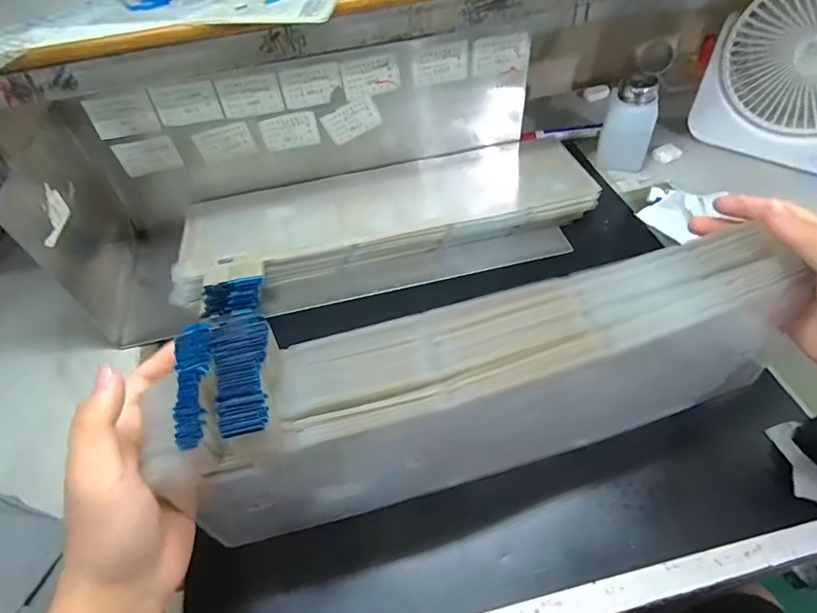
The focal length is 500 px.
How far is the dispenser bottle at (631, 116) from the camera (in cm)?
58.3
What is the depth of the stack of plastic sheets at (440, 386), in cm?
33.4
